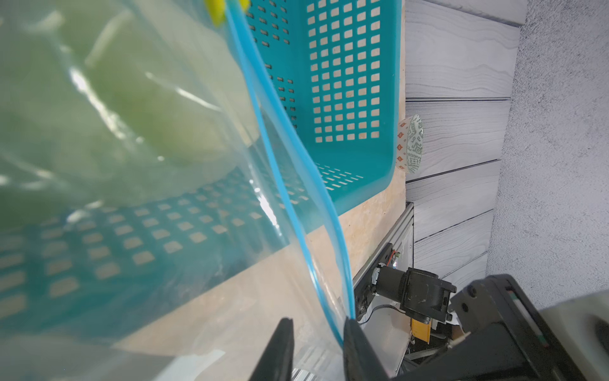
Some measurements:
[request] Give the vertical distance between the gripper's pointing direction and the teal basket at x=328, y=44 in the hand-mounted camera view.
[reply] Up by 4.9 inches.
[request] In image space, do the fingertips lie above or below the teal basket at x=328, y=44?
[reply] Below.
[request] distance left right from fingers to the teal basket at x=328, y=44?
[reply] Right by 0.7 inches.
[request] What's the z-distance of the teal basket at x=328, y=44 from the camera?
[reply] 8.7 inches.
